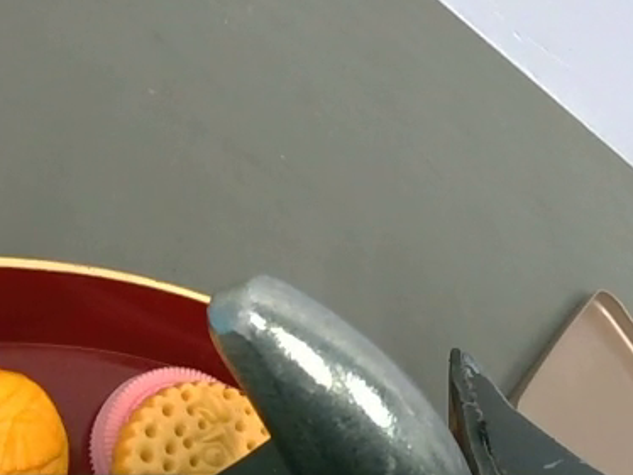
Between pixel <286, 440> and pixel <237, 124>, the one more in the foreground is pixel <286, 440>.
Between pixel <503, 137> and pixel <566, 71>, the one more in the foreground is pixel <503, 137>.
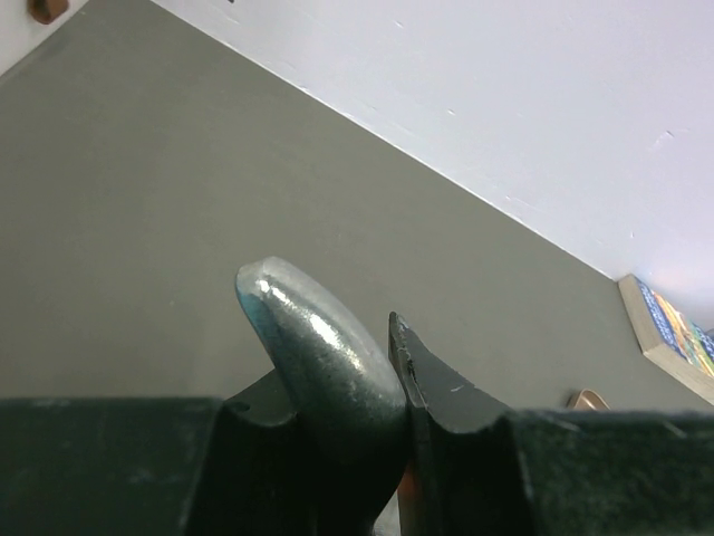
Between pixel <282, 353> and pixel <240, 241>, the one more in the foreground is pixel <282, 353>.
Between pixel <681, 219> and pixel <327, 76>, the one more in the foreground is pixel <327, 76>.
